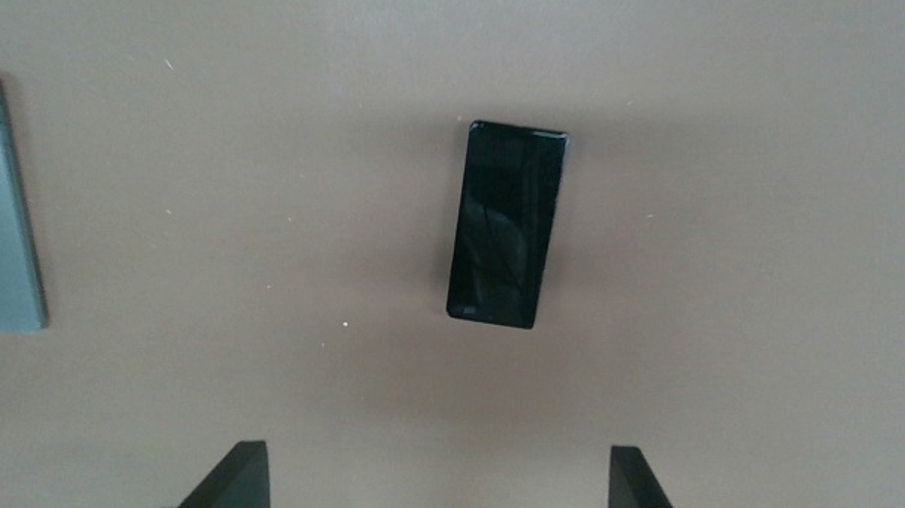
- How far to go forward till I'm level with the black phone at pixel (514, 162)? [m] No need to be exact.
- 0.27m
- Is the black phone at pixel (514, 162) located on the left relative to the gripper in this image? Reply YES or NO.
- NO
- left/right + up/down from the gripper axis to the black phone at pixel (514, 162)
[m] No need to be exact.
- right: 0.04m, up: 0.09m
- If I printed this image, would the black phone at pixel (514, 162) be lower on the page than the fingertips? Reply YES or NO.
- NO
